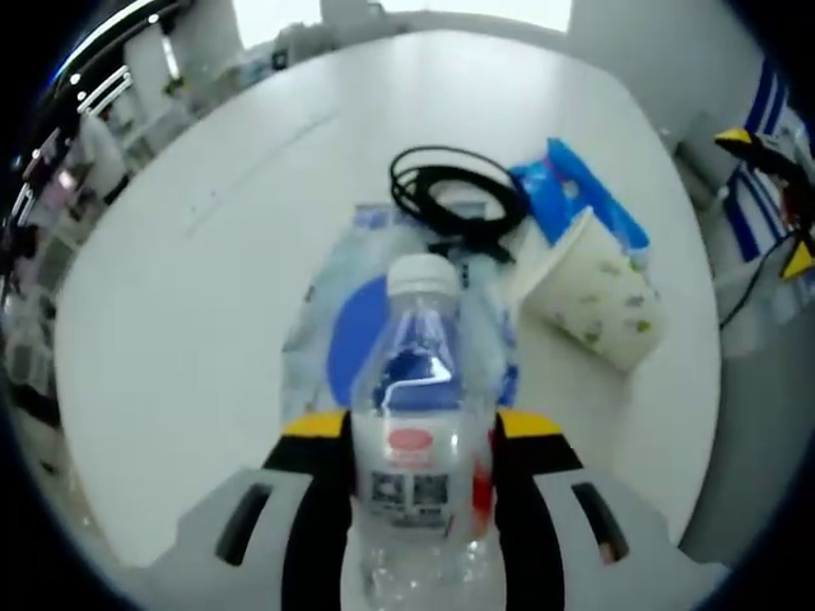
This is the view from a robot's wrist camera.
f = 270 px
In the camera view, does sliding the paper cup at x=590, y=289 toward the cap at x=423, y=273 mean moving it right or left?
Left
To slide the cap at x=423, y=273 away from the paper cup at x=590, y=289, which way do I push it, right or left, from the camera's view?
Left
